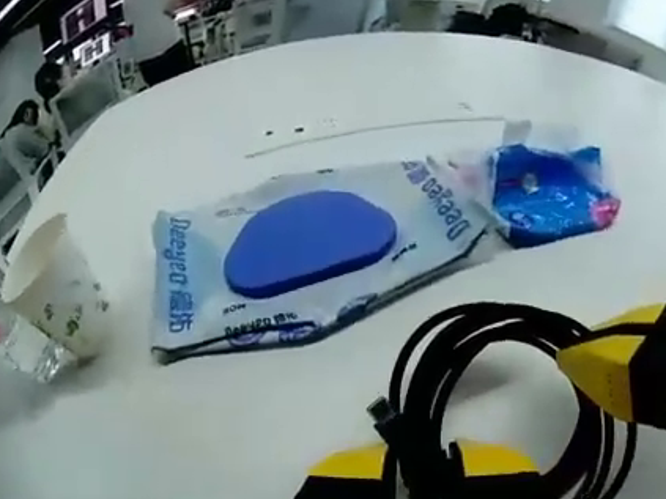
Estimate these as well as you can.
Taking depth into account, pixel (418,216) and pixel (162,241) are 17.4 cm apart.
From the camera's viewpoint, the closer of pixel (254,354) and pixel (381,224) is pixel (254,354).
The estimated depth of pixel (162,241) from the camera is 20.9 cm.
The estimated depth of pixel (418,216) from the camera is 21.4 cm.
Checking pixel (235,328) against pixel (197,438), the one with less depth is pixel (197,438).
Pixel (613,373) has a depth from the camera of 7.4 cm.
Pixel (235,328) and pixel (381,224) sit about 10.8 cm from each other.
The real-world distance between pixel (197,438) and pixel (613,373) is approximately 18.6 cm.
